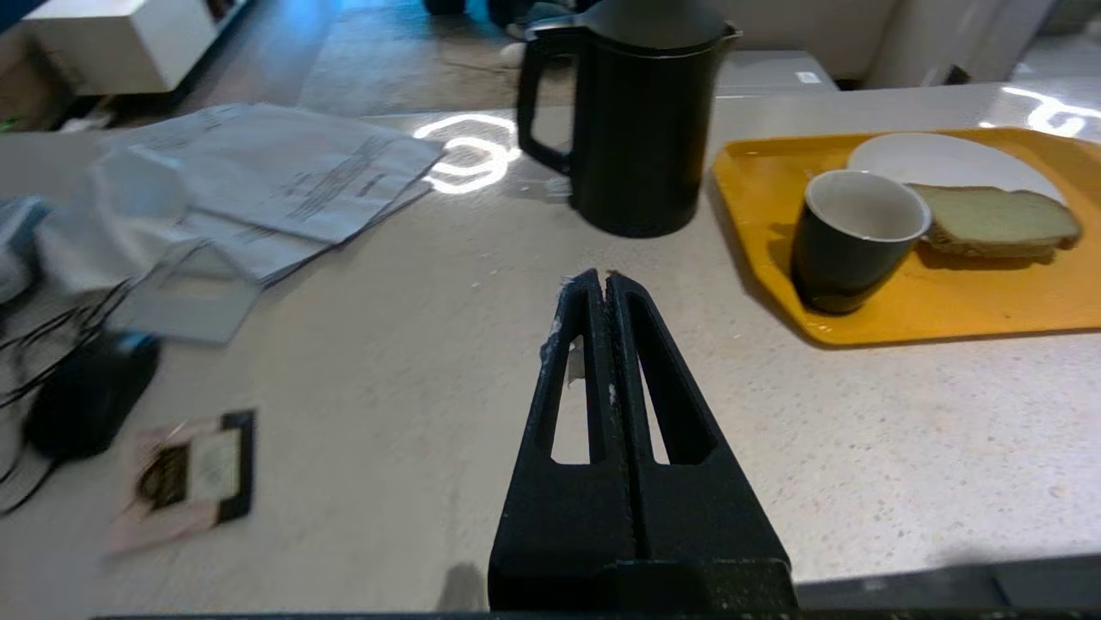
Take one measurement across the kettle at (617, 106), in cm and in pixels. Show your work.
Real size ≈ 17.5 cm
Endpoints: (520, 81), (707, 129)
Apparent size = √((707 - 520)² + (129 - 81)²) = 193 px
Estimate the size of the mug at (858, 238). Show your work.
Real size ≈ 12.0 cm
Endpoints: (835, 312), (878, 176)
Apparent size = √((878 - 835)² + (312 - 176)²) = 143 px
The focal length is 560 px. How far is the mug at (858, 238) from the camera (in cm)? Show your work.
Depth = focal length · real size / apparent size = 560 · 12.0 / 143 = 47.0 cm
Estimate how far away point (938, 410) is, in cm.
43.3
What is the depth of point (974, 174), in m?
0.615
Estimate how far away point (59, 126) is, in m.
2.181
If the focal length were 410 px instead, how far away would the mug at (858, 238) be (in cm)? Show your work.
Depth = focal length · real size / apparent size = 410 · 12.0 / 143 = 34.4 cm
